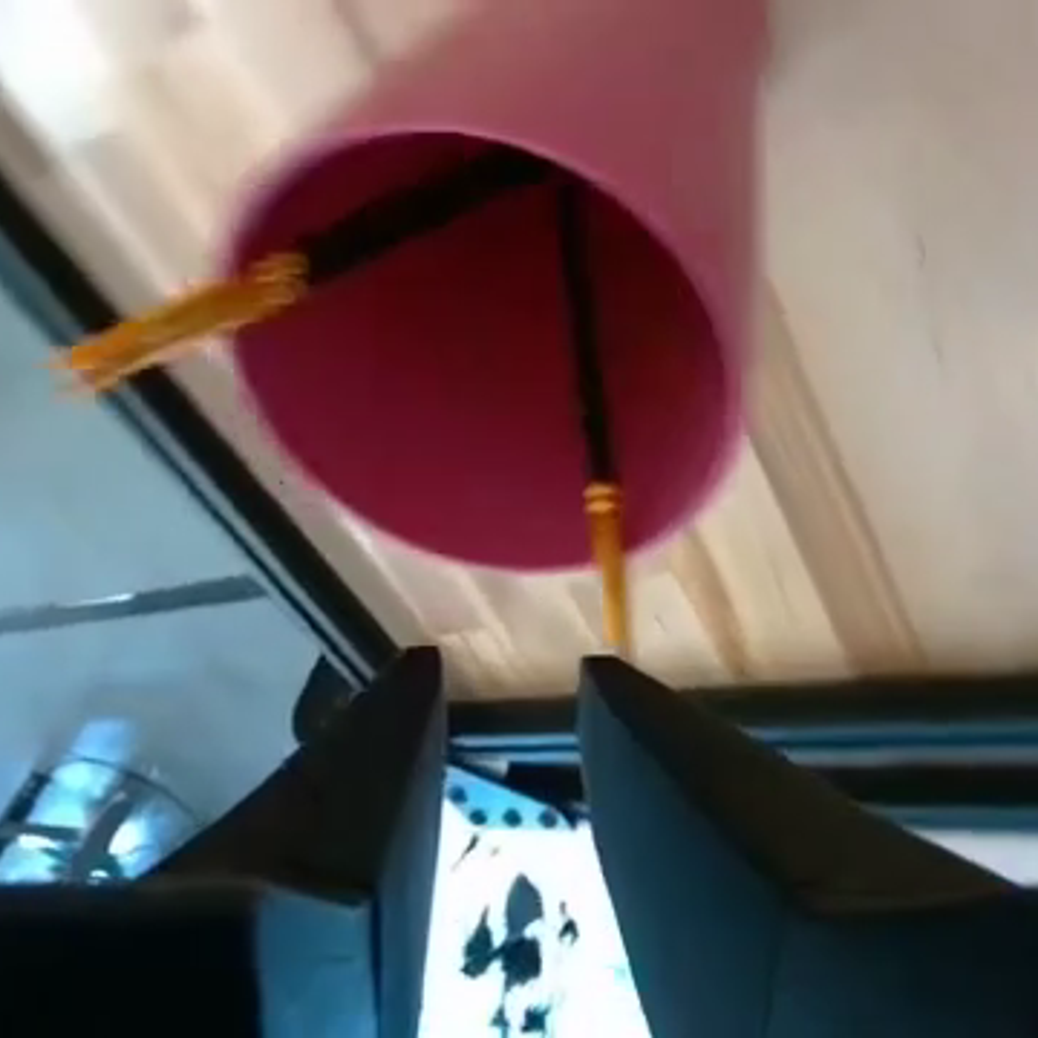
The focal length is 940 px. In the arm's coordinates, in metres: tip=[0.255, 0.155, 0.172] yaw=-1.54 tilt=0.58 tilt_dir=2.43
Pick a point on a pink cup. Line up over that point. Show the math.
Pink cup: at (407, 376)
Where the gripper would land: (652, 393)
Error right in the image ~ -0.042 m
Error up in the image ~ -0.006 m
Image right, in the arm's axes = (cos(yaw), sin(yaw)) = (cos(-1.54), sin(-1.54)) = (0.031, -1.000)
Image up, in the arm's axes = (-sin(yaw), cos(yaw)) = (1.000, 0.031)
Move = error right * image right + error up * image up = -0.042 * (0.031, -1.000) + (-0.006) * (1.000, 0.031) = (-0.007, 0.042) m
Goal = tip + move = (0.255, 0.155) + (-0.007, 0.042) = (0.248, 0.197) m
Distance to move = sqrt((-0.007)**2 + 0.042**2) = 0.043 m
Already lined up (within 0.02 m)? 0.043 >= 0.02, so no
